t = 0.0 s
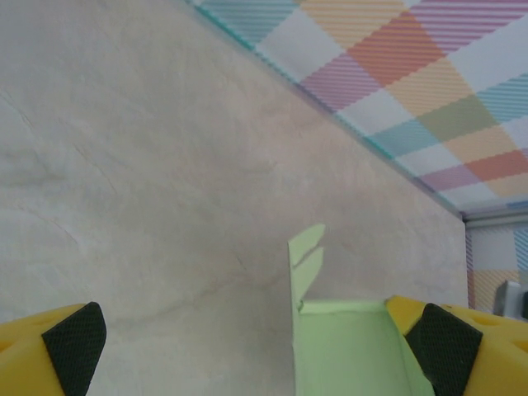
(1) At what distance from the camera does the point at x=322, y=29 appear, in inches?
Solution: 15.8 inches
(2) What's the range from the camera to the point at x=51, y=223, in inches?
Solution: 10.1 inches
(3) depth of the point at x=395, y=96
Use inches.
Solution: 19.0 inches
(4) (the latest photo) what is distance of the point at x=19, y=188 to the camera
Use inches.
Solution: 9.7 inches
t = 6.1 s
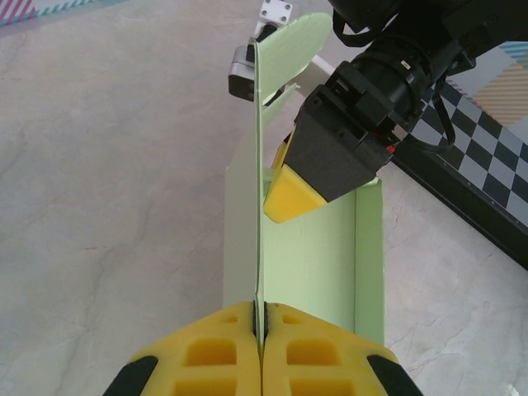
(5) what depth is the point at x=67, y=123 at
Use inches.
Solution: 13.1 inches
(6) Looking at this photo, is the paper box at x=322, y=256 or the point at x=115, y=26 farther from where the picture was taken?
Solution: the point at x=115, y=26
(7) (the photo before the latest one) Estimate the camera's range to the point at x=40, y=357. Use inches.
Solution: 2.7 inches
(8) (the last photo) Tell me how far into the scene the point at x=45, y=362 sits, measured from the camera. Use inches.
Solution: 9.6 inches
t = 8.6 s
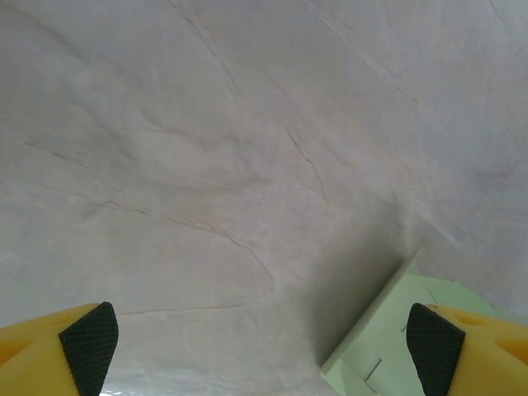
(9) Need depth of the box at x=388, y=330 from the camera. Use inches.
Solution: 9.0 inches
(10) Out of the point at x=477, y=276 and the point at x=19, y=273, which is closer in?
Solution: the point at x=19, y=273
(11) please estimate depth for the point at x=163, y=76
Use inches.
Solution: 5.6 inches
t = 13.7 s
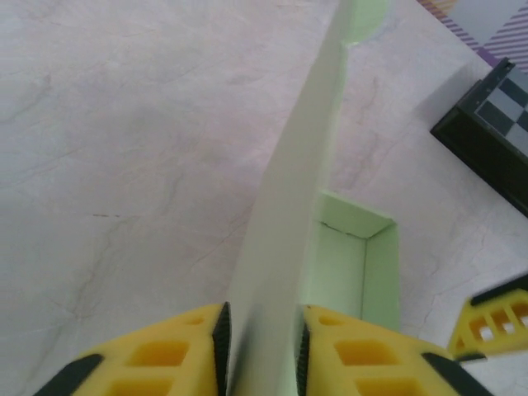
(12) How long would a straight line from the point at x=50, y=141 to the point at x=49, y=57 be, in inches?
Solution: 3.6 inches
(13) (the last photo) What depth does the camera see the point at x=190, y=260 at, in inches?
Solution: 9.1 inches
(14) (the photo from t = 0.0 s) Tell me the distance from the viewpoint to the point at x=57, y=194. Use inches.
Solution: 10.3 inches
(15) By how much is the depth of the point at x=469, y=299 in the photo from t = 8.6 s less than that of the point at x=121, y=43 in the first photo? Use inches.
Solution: 2.1 inches
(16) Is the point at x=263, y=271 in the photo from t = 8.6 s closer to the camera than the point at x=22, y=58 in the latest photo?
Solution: yep
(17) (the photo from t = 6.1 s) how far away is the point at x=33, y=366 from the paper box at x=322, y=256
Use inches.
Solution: 9.1 inches
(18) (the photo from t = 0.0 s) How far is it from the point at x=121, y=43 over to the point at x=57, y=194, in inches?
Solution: 6.5 inches
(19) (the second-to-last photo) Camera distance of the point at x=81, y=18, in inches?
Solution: 5.0 inches
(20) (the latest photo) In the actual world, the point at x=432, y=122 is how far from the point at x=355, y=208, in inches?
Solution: 8.5 inches
